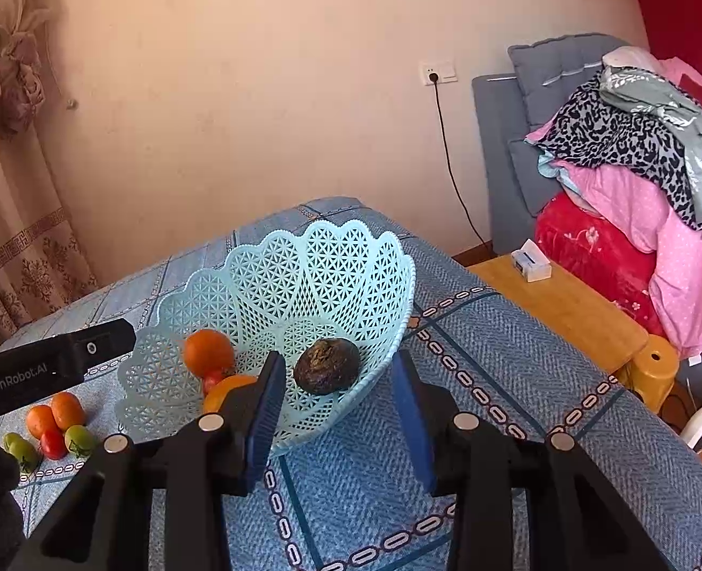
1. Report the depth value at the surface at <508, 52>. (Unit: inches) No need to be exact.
39 in
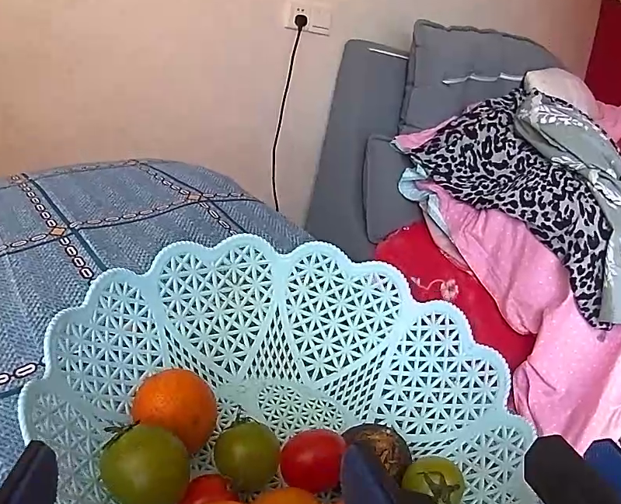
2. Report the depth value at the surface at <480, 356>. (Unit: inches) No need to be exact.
9 in
